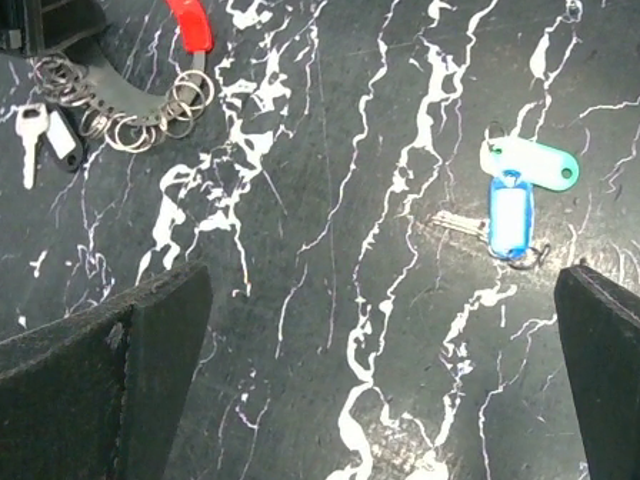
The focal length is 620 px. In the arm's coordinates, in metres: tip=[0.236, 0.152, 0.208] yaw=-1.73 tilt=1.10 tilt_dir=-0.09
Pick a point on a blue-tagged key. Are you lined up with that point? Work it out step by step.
Blue-tagged key: pixel (510, 225)
Spot straight below the gripper: (447, 313)
Gap right in the picture ≈ 0.036 m
Gap up in the picture ≈ 0.046 m
Picture right, in the arm's axes = (cos(yaw), sin(yaw)) = (cos(-1.73), sin(-1.73)) = (-0.159, -0.987)
Picture up, in the arm's axes = (-sin(yaw), cos(yaw)) = (0.987, -0.159)
Move = gap right × picture right + gap up × picture up = 0.036 × (-0.159, -0.987) + 0.046 × (0.987, -0.159) = (0.040, -0.043) m
New position = tip + move = (0.236, 0.152) + (0.040, -0.043) = (0.276, 0.109) m
Length of the move = √(0.040² + (-0.043)²) = 0.059 m
Lined up (within 0.02 m)? 0.059 ≥ 0.02, so no
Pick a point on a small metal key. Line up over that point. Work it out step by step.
Small metal key: pixel (30, 115)
Spot straight below the gripper: (447, 313)
Gap right in the picture ≈ -0.260 m
Gap up in the picture ≈ 0.127 m
Picture right, in the arm's axes = (cos(yaw), sin(yaw)) = (cos(-1.73), sin(-1.73)) = (-0.159, -0.987)
Picture up, in the arm's axes = (-sin(yaw), cos(yaw)) = (0.987, -0.159)
Move = gap right × picture right + gap up × picture up = -0.260 × (-0.159, -0.987) + 0.127 × (0.987, -0.159) = (0.167, 0.236) m
New position = tip + move = (0.236, 0.152) + (0.167, 0.236) = (0.403, 0.388) m
Length of the move = √(0.167² + 0.236²) = 0.289 m
Lined up before the move (within 0.02 m)? 0.289 ≥ 0.02, so no
